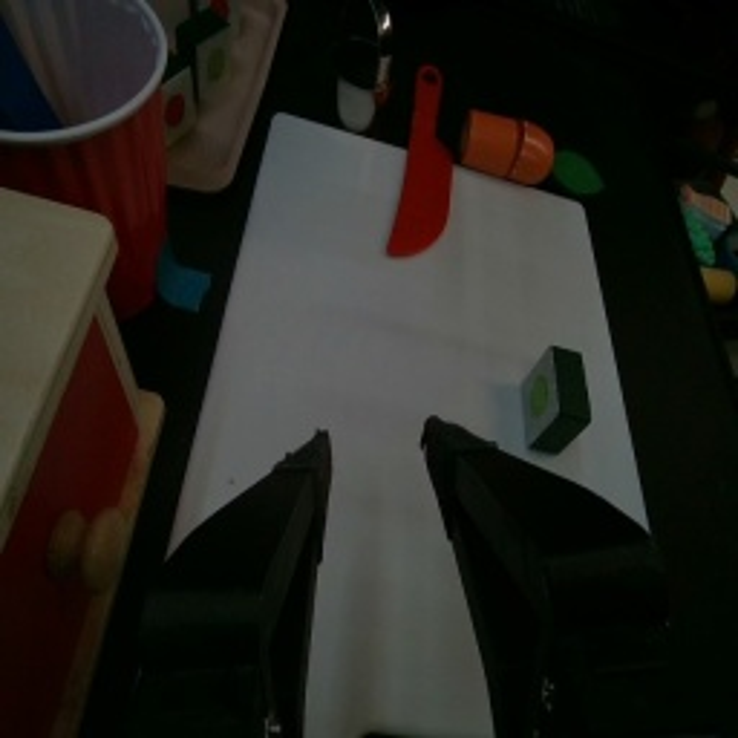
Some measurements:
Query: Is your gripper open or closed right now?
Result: My gripper is open.
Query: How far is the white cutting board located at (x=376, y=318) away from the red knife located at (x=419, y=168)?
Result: 0.120 m
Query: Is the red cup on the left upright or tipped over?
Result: Upright
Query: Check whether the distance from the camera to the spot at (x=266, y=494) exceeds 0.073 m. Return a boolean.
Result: true
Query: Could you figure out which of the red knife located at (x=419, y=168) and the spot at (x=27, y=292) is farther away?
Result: I'd go with the red knife located at (x=419, y=168).
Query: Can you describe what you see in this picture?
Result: My gripper is over a white board with a red toy knife, a toy carrot and a small green block on or beside it, and a red cup and a wooden box with a red front to the left.
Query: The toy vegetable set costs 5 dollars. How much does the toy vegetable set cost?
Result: The toy vegetable set costs 5 dollars.
